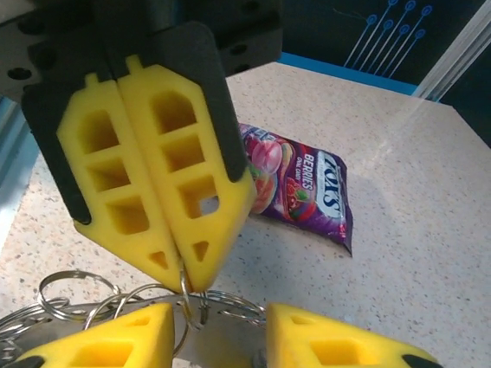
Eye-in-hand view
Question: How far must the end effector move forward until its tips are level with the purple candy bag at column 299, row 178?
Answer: 25.2 cm.

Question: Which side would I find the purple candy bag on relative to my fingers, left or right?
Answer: Right.

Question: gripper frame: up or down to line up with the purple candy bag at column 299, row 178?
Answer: Down.

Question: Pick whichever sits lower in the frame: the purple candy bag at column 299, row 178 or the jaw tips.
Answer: The jaw tips.

